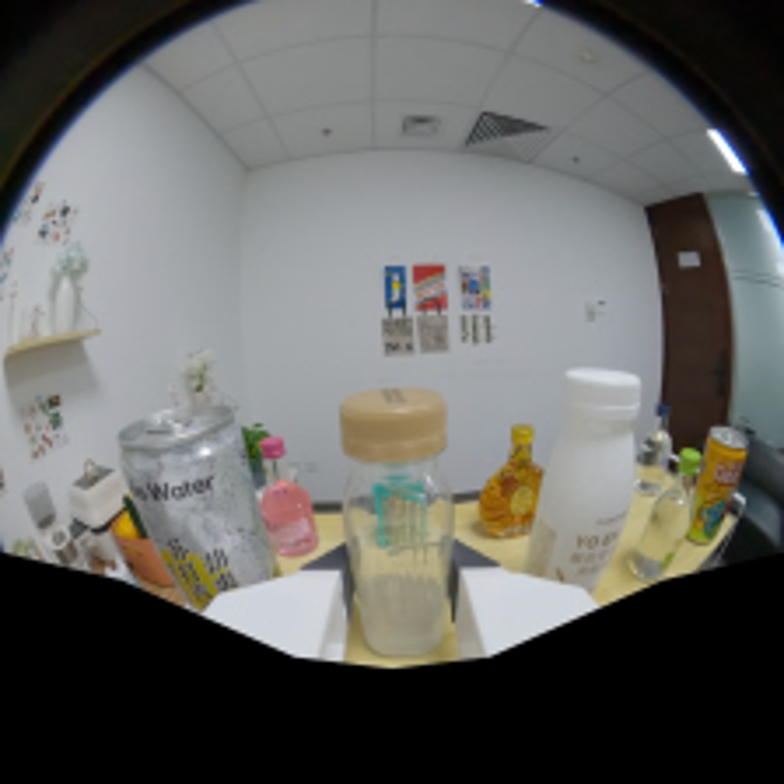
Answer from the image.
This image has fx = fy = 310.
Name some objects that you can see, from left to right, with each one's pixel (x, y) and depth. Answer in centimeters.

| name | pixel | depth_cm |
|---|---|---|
| silver water can | [187, 477] | 7.9 |
| green potted plant | [257, 432] | 129.2 |
| pink glass bottle | [285, 509] | 20.9 |
| white plastic bottle | [586, 491] | 10.7 |

